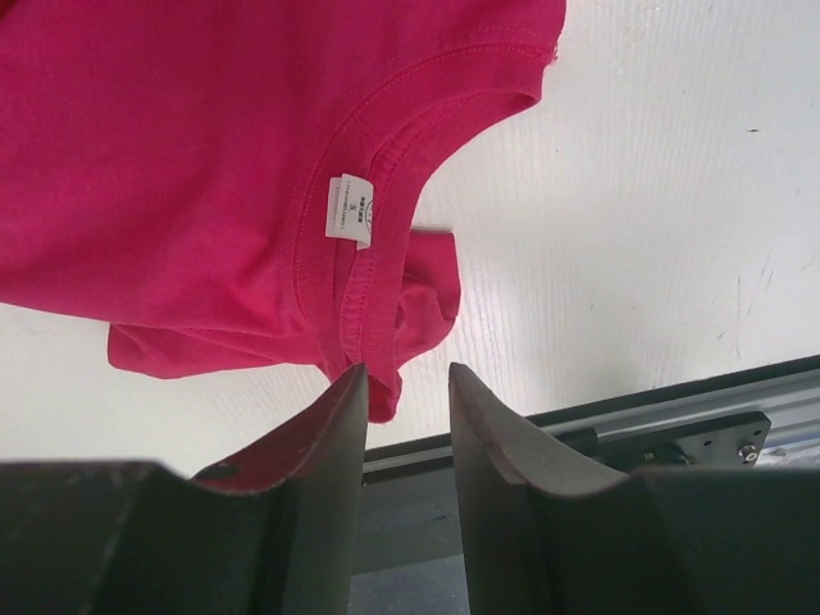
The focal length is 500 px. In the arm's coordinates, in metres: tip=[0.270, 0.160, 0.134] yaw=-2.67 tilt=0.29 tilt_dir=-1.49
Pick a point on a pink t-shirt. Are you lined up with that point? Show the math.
Pink t-shirt: at (177, 135)
Going straight down, the gripper lands at: (385, 235)
Error right in the picture ≈ -0.080 m
Error up in the picture ≈ 0.045 m
Picture right, in the arm's axes = (cos(yaw), sin(yaw)) = (cos(-2.67), sin(-2.67)) = (-0.891, -0.454)
Picture up, in the arm's axes = (-sin(yaw), cos(yaw)) = (0.454, -0.891)
Move = error right × picture right + error up × picture up = -0.080 × (-0.891, -0.454) + 0.045 × (0.454, -0.891) = (0.092, -0.004) m
Target = tip + move = (0.270, 0.160) + (0.092, -0.004) = (0.362, 0.156) m
Length of the move = √(0.092² + (-0.004)²) = 0.092 m
Lined up (within 0.02 m)? 0.092 ≥ 0.02, so no
